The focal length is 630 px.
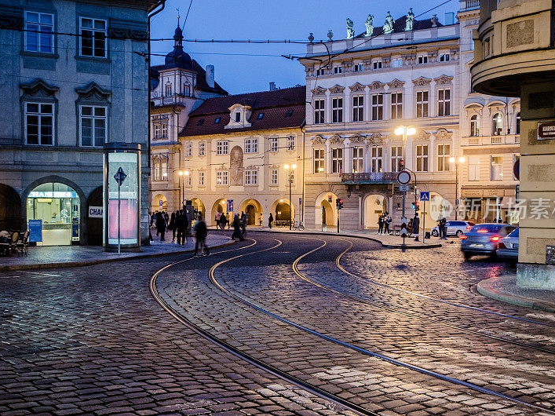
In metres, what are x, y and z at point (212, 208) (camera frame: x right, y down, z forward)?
(-6.96, 0.04, 67.83)

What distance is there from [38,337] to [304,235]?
37155mm

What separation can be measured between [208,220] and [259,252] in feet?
138

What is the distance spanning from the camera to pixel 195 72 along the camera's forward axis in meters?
72.4

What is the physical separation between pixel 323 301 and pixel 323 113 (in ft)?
159

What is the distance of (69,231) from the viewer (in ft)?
93.8

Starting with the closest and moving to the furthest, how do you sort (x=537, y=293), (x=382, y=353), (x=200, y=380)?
(x=200, y=380)
(x=382, y=353)
(x=537, y=293)

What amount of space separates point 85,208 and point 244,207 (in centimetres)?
3862

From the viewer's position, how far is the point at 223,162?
66622mm

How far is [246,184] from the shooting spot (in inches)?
2552

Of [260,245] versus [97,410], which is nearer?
[97,410]

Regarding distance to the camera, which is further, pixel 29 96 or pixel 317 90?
pixel 317 90

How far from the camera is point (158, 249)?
27.1m

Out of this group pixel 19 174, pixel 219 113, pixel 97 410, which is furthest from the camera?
pixel 219 113

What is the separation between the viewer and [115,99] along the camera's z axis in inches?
1148

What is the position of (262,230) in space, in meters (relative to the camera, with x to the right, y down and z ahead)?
(-1.29, 1.94, 55.07)

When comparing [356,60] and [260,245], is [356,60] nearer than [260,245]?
No

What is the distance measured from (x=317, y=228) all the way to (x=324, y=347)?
51.0m

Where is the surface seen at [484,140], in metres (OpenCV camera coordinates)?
(16.96, -5.56, 51.53)

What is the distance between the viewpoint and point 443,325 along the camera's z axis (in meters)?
9.83

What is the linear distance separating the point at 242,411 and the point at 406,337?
390 cm

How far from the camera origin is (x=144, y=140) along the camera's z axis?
29.9m

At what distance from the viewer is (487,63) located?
1314cm
